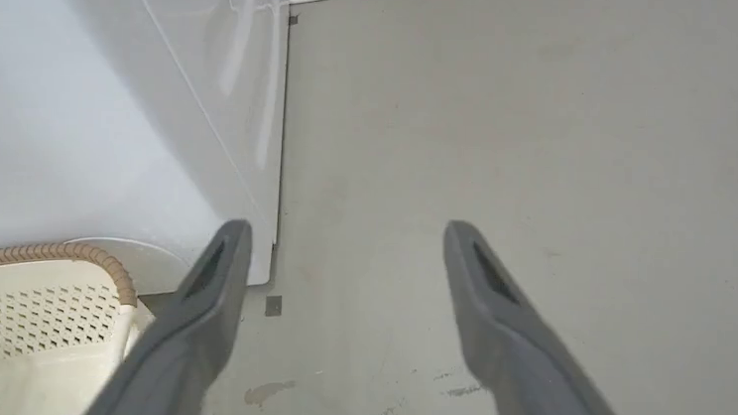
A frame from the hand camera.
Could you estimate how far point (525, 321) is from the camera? Estimated at 85 mm.
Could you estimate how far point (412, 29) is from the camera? Estimated at 659 mm.
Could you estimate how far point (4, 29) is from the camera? Estimated at 205 mm.
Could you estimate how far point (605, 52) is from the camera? Estimated at 593 mm.
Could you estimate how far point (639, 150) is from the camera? Estimated at 515 mm.
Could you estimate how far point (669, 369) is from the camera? Estimated at 399 mm.
